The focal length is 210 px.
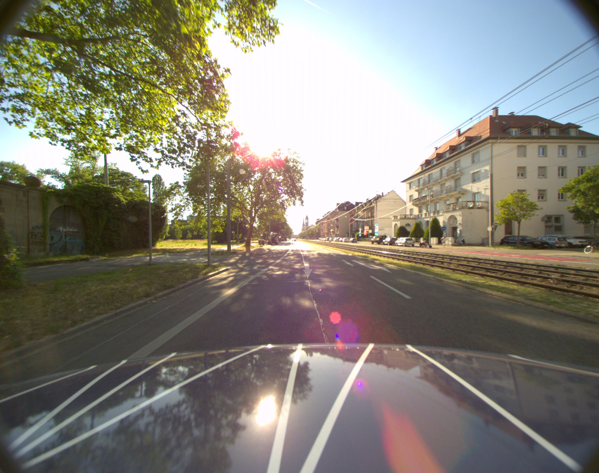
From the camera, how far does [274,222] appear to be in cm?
7609

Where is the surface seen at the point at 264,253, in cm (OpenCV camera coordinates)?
(-395, 164, 2334)

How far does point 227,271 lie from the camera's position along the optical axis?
38.4 ft

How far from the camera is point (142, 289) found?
6.69 metres

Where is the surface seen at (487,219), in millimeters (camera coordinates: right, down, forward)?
(28674, -3016, 32187)

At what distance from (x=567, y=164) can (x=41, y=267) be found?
59854 millimetres

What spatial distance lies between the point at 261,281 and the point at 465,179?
140ft

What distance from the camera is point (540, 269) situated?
31.7 ft

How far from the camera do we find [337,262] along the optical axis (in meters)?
13.3

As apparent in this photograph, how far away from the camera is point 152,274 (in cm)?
915

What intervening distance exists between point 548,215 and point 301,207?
38.3m

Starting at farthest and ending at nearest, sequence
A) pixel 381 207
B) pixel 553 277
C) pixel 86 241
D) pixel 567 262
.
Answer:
pixel 381 207 > pixel 86 241 > pixel 567 262 > pixel 553 277

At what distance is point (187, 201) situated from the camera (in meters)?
28.6

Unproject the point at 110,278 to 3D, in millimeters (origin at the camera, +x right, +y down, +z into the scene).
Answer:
(-7414, 1560, 8205)

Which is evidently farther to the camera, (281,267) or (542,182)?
(542,182)

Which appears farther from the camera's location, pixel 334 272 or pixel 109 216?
pixel 109 216

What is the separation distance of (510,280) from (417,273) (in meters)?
3.05

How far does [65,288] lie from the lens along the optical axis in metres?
6.24

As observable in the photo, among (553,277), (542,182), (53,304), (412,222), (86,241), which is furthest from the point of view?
(412,222)

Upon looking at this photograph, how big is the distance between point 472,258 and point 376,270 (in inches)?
366

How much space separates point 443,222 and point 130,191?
68712 mm

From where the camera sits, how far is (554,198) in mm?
32278
